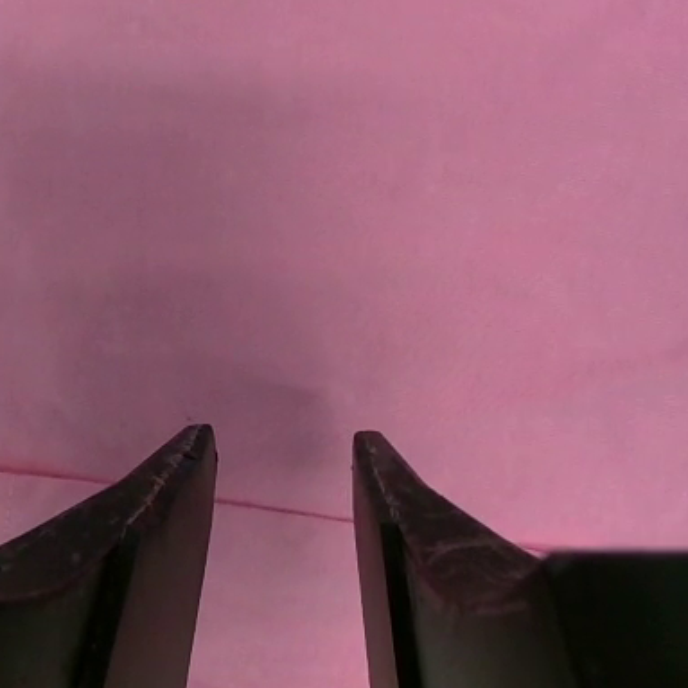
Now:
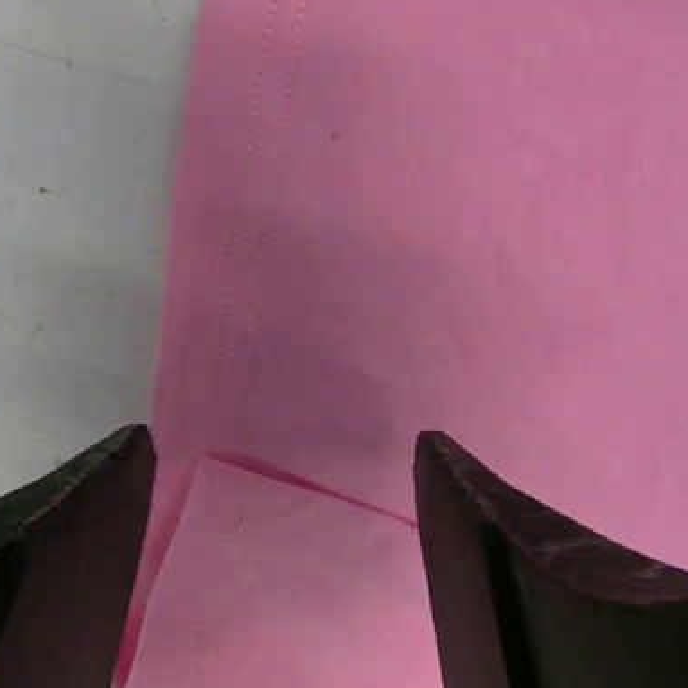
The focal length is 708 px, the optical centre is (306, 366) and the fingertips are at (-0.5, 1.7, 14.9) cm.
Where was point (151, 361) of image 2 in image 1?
out of view
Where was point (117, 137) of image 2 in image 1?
out of view
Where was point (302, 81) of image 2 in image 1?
out of view
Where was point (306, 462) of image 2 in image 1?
[41, 451]
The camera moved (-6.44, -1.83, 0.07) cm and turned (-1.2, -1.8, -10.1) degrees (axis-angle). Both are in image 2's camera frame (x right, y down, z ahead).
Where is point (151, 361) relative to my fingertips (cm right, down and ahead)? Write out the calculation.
Match in image 1: out of view, so can't triangulate
Estimated depth ≈ 17.6 cm
Right of the camera = (x - centre x) · depth / focal length = (151 - 306) · 17.6 / 708 = -3.9 cm
Down from the camera = (y - centre y) · depth / focal length = (361 - 366) · 17.6 / 708 = -0.1 cm
Offset = (right, down, depth) - fingertips = (-3.9, -0.1, 17.6) - (-0.5, 1.7, 14.9) = (-3.4, -1.8, 2.7) cm
Would closing now pinch that exact spot? no
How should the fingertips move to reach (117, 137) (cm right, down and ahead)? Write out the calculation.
Match in image 1: out of view, so can't triangulate
Estimated depth ≈ 16.0 cm
Right of the camera = (x - centre x) · depth / focal length = (117 - 306) · 16.0 / 708 = -4.3 cm
Down from the camera = (y - centre y) · depth / focal length = (137 - 366) · 16.0 / 708 = -5.2 cm
Offset = (right, down, depth) - fingertips = (-4.3, -5.2, 16.0) - (-0.5, 1.7, 14.9) = (-3.8, -6.9, 1.1) cm
Would closing now pinch that exact spot? no
